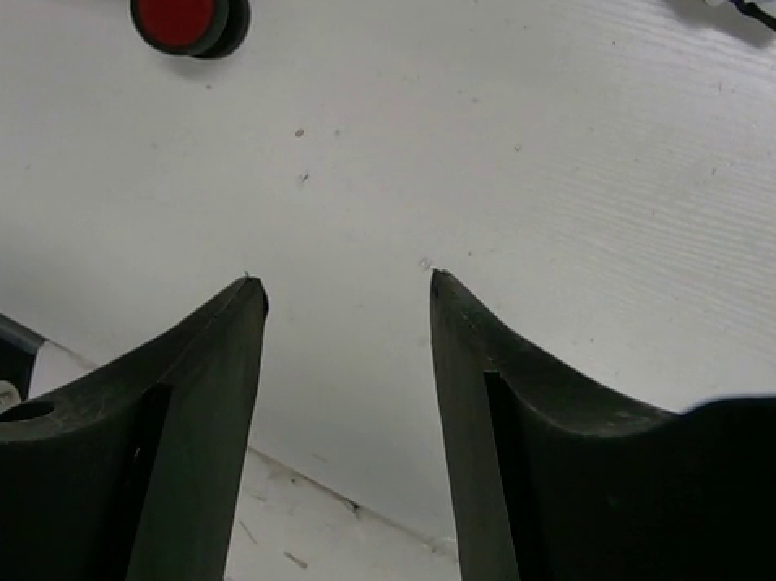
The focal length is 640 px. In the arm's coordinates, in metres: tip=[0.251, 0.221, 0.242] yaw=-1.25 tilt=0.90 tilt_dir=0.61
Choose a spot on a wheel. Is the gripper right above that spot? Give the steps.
Wheel: pixel (190, 10)
Going straight down, the gripper lands at: (493, 229)
Error right in the image ≈ -0.153 m
Error up in the image ≈ 0.122 m
Image right, in the arm's axes = (cos(yaw), sin(yaw)) = (cos(-1.25), sin(-1.25)) = (0.315, -0.949)
Image up, in the arm's axes = (-sin(yaw), cos(yaw)) = (0.949, 0.315)
Move = error right * image right + error up * image up = -0.153 * (0.315, -0.949) + 0.122 * (0.949, 0.315) = (0.068, 0.184) m
Goal = tip + move = (0.251, 0.221) + (0.068, 0.184) = (0.319, 0.405) m
Length of the move = sqrt(0.068^2 + 0.184^2) = 0.196 m
Lined up (within 0.02 m)? 0.196 >= 0.02, so no
